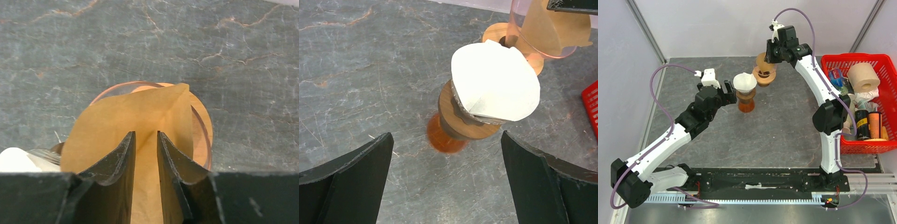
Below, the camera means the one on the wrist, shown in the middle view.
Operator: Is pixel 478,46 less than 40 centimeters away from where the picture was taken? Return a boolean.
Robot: True
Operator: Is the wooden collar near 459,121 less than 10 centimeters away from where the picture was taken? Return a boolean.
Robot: False
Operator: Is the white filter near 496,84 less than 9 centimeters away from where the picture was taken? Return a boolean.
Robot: False
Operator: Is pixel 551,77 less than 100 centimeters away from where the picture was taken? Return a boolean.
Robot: True
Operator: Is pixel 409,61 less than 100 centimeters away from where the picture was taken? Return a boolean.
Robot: True
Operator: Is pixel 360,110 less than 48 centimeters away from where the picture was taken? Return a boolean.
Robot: True
